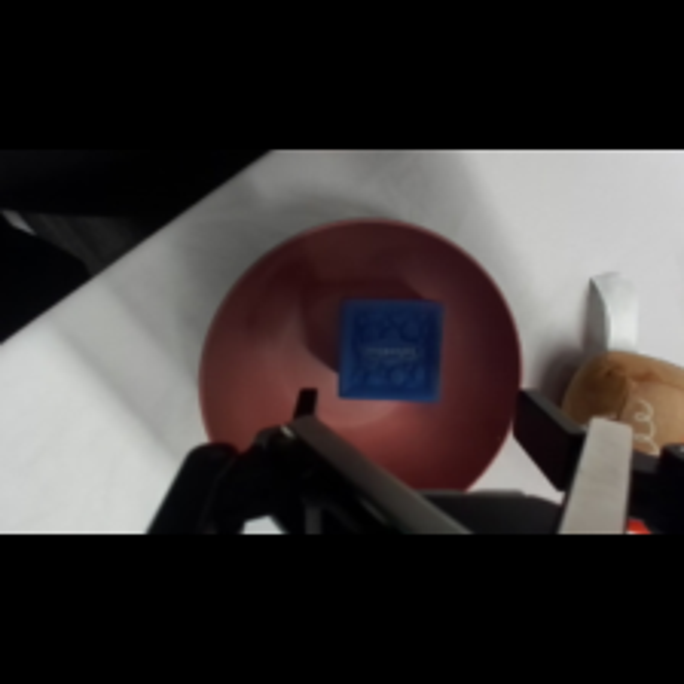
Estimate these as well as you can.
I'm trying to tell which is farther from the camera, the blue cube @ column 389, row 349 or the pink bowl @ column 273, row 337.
That would be the pink bowl.
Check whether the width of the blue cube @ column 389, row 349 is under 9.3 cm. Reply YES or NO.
YES
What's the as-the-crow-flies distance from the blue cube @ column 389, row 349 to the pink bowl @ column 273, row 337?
Somewhere around 8.1 cm.
